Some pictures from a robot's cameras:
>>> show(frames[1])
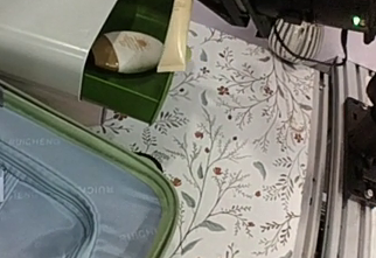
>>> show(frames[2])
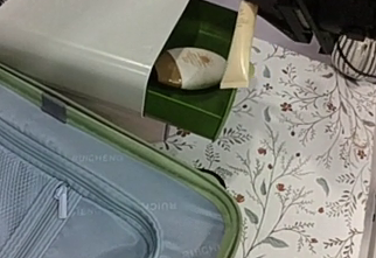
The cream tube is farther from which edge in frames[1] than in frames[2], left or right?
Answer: Right.
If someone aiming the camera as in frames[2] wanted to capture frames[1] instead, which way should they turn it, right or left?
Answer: Right.
